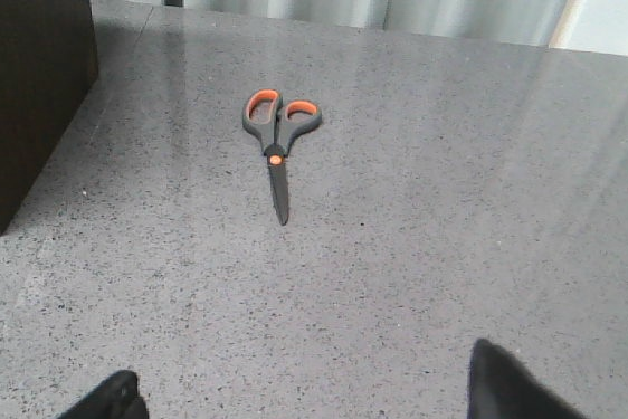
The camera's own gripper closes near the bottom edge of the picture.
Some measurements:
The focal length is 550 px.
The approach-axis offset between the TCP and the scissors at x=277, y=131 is 443 millimeters.
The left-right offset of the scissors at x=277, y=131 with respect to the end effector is 29 millimeters left.
